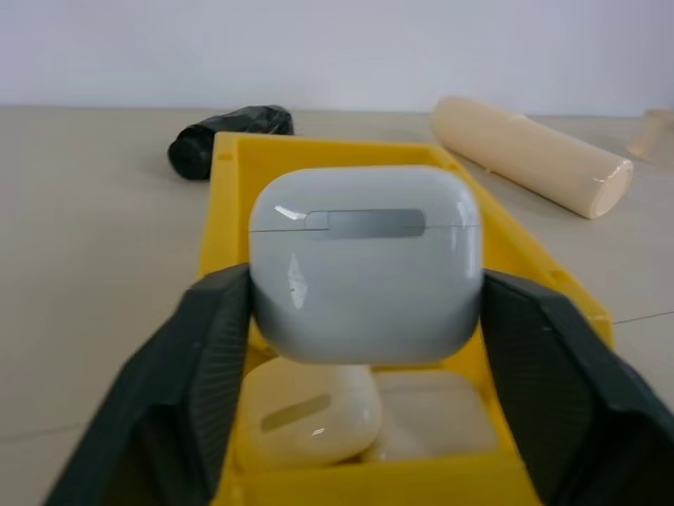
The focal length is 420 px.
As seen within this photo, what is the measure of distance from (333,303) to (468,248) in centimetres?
3.1

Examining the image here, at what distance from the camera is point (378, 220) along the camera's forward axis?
0.09 meters

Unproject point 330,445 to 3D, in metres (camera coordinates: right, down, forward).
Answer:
(-0.002, 0.056, 0.123)

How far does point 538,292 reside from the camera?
0.08m

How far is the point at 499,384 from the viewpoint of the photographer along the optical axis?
0.278 feet

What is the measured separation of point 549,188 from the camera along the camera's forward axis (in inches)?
15.51

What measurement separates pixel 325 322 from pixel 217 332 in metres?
0.03

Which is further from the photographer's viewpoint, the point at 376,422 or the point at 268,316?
the point at 376,422

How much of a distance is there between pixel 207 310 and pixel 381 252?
3.8 centimetres

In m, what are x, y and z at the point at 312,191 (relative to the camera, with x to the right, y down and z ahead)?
(-0.005, -0.014, 0.091)

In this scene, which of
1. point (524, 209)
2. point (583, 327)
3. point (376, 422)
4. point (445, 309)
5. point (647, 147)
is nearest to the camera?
point (583, 327)

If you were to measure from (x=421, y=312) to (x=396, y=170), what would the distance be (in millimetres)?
32

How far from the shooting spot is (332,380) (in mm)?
142

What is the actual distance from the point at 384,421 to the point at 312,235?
0.08 metres

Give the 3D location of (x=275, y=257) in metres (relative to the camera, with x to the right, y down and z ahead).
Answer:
(-0.013, 0.001, 0.091)

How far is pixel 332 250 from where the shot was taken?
8.9 centimetres

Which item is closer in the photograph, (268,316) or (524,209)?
(268,316)

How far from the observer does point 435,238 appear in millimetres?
89

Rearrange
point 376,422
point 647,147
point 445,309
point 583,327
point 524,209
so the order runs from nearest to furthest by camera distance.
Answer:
point 583,327 < point 445,309 < point 376,422 < point 524,209 < point 647,147

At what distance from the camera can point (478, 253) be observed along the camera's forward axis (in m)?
0.09

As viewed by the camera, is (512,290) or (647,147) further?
(647,147)

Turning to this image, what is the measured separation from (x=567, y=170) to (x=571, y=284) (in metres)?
0.30

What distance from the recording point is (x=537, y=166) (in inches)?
15.82
